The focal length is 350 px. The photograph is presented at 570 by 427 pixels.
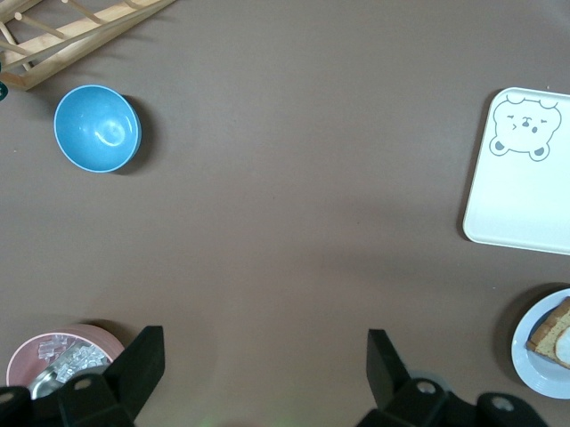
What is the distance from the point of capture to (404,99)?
0.578 metres

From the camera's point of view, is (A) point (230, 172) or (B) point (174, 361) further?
(B) point (174, 361)

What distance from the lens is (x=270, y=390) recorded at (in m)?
0.677

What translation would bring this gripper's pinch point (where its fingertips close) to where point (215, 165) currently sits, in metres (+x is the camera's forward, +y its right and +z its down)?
(0.438, -0.116, -0.154)

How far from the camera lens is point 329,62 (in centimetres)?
56.9

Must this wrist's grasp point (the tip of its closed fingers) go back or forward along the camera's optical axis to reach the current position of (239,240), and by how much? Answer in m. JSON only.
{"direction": "forward", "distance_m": 0.461}

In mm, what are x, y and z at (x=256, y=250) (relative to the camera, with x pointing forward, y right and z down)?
(628, -58, 60)

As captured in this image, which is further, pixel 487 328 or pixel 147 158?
pixel 487 328

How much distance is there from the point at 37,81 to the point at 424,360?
2.795ft

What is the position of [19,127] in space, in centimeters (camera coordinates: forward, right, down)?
(59.4, -46.6, -15.6)

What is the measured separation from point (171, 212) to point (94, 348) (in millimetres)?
274

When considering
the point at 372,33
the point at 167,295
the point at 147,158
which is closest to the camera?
the point at 372,33

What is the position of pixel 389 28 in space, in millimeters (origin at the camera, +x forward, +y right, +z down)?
(559, 166, -308)

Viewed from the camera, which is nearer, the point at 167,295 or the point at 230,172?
the point at 230,172

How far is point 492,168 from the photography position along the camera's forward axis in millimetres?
593

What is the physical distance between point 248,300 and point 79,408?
1.849 feet

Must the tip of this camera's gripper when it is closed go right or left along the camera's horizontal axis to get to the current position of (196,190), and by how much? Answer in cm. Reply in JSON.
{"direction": "left", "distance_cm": 15.1}

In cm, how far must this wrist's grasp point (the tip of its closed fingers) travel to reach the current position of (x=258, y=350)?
53.7

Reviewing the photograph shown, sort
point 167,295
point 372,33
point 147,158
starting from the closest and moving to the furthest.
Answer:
point 372,33 → point 147,158 → point 167,295

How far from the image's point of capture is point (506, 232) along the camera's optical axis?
61.3cm

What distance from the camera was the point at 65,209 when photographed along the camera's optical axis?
0.619 m

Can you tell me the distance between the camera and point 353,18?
55.6 centimetres

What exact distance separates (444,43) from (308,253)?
0.421m

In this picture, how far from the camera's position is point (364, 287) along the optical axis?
638 millimetres

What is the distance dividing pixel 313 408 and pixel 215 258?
0.362 metres

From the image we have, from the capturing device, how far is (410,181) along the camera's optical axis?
60.2 cm

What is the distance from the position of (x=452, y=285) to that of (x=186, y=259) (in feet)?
1.617
